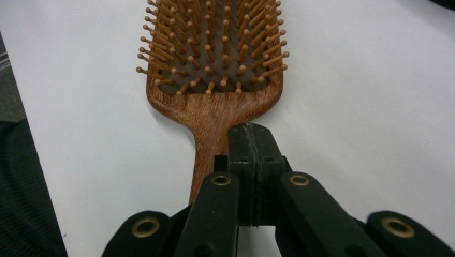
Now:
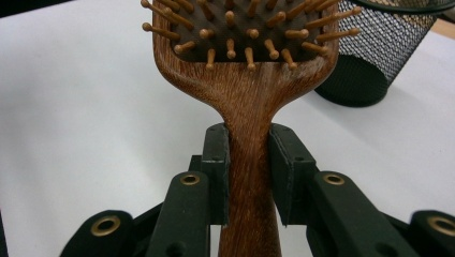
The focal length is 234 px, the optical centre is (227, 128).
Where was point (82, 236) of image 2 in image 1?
on the gripper
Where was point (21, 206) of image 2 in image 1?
[48, 114]
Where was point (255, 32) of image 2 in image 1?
moved
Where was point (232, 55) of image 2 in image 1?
moved
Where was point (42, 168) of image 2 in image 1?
[65, 75]
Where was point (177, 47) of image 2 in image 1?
moved
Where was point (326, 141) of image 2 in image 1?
[425, 60]
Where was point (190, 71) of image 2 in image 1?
moved
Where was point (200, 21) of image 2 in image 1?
moved
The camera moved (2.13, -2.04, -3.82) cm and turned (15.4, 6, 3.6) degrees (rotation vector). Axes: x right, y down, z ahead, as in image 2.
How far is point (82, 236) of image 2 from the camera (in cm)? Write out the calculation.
Match in image 1: it moves with the camera, so can't triangulate
Depth by eye ≈ 5.2 cm
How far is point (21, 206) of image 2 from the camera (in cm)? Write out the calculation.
Match in image 1: (48, 114)
Lens distortion: small
Without the rotation = (48, 114) rotated by (-15.4, -6, -3.6) degrees = (1, 193)
Shift in x = 1 - 21 = -20 px
Pixels from centre = 1 - 227 = -226 px
Depth = (focal length · move right - pixels from centre · move ahead) / shift = (234 · 2.13 - (-226) · (-3.82)) / (-20) = (498.42 - 863.32) / (-20) = -364.9 / (-20) = 18.2 cm
